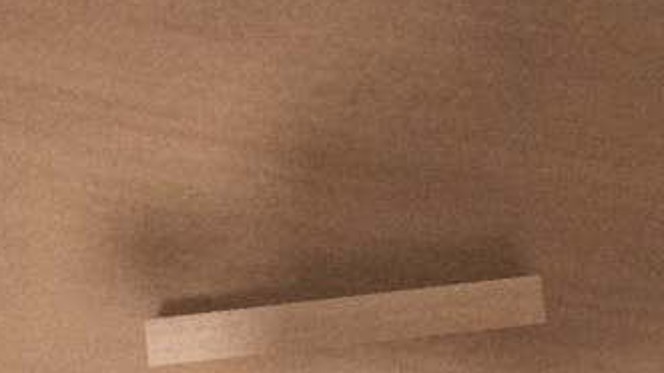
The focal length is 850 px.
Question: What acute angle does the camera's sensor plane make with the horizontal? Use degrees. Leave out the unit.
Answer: 8

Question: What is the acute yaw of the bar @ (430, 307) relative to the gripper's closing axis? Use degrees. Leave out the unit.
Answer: 6

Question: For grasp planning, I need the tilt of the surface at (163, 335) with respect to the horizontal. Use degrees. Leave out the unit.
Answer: 0

